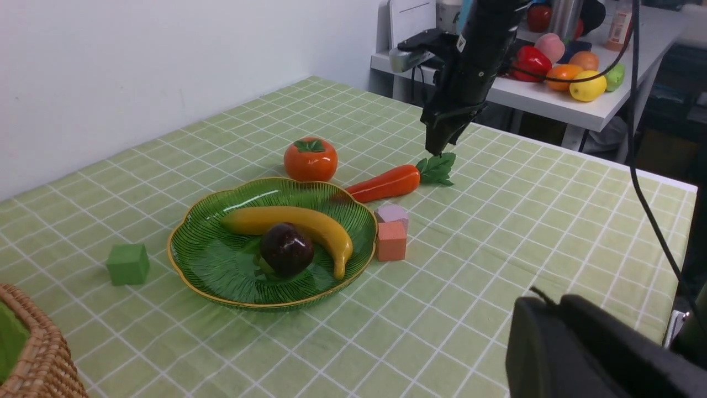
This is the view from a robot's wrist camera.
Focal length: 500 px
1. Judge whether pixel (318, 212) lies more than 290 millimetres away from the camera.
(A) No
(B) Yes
(B)
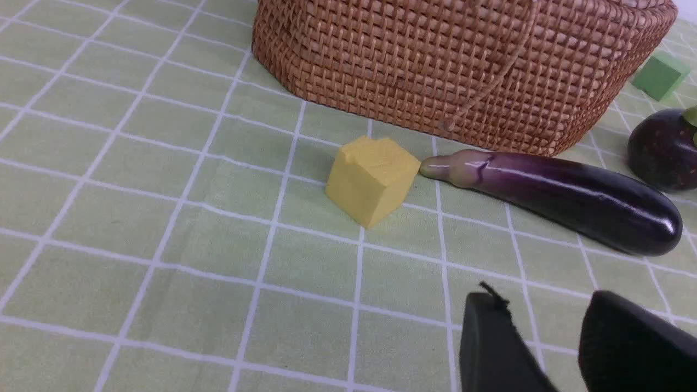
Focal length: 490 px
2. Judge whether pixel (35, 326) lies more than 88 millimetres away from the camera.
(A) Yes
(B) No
(A)
